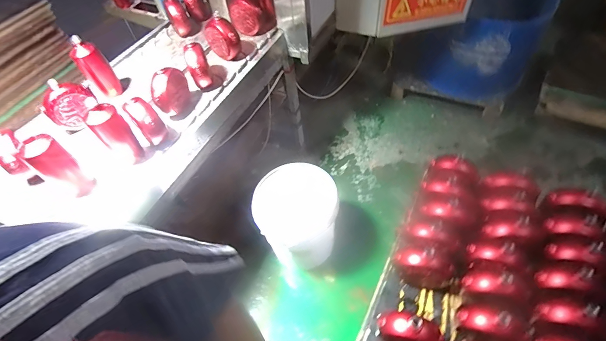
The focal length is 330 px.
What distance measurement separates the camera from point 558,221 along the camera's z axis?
82.6cm

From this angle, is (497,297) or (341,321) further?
(341,321)

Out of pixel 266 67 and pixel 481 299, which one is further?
pixel 266 67

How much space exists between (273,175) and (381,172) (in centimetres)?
67.6

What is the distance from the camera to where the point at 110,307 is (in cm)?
17.0

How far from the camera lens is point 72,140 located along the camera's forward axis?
101.8 cm

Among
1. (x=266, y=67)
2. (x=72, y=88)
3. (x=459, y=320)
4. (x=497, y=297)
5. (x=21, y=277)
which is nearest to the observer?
(x=21, y=277)

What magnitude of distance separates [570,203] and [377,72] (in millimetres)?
1750

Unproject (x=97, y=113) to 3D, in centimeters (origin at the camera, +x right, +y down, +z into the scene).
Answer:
(-48.4, -13.4, 77.8)

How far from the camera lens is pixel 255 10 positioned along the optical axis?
3.967 ft

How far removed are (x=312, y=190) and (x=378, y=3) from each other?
0.781m

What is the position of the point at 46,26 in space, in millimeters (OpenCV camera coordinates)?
(-1217, -686, 1570)

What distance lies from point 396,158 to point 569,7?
158.5cm

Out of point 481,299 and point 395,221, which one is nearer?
point 481,299

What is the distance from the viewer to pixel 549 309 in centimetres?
72.3

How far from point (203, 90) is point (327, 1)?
0.659 metres

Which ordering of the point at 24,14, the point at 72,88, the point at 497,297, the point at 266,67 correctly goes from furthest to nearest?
the point at 24,14, the point at 266,67, the point at 72,88, the point at 497,297

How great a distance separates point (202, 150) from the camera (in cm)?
102.6

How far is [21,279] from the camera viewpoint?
0.494 feet

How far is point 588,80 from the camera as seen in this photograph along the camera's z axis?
1.634 metres

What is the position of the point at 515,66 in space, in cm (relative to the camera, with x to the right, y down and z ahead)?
(101.6, -49.6, 158.0)

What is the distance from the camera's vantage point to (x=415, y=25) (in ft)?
4.659

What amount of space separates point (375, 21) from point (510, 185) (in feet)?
2.775
